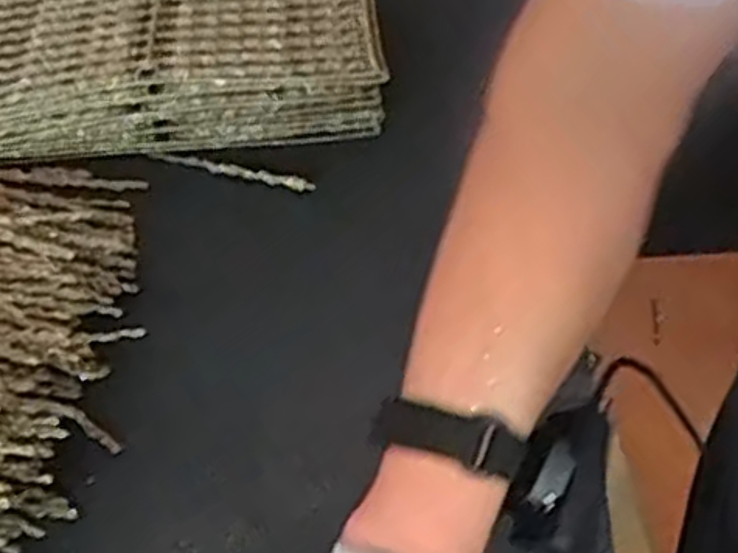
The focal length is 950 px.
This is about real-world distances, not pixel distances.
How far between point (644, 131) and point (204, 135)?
44.7 centimetres

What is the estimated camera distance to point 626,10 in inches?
15.75

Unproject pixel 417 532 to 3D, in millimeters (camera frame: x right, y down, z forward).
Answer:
(20, 114, 427)

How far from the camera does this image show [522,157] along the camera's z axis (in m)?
0.413

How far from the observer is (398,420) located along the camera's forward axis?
1.477ft

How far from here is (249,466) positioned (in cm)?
60.6

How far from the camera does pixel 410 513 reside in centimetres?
43.0

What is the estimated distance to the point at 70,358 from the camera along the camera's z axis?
0.591 metres

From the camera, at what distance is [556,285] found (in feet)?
1.399

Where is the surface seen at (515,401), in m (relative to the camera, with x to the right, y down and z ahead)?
(0.063, 0.056, 0.430)

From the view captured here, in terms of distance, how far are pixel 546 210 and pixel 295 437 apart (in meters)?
0.272

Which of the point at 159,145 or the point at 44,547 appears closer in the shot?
the point at 44,547

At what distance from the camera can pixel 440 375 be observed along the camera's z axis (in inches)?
17.06

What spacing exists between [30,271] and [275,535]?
0.240 metres

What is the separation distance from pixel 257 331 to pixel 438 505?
27.5 centimetres

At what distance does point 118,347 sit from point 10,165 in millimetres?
247

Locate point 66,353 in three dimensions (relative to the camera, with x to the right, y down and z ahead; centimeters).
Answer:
(-19.3, 4.9, 58.6)

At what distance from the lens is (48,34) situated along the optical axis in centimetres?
78.6

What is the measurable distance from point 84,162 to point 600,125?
1.661 ft
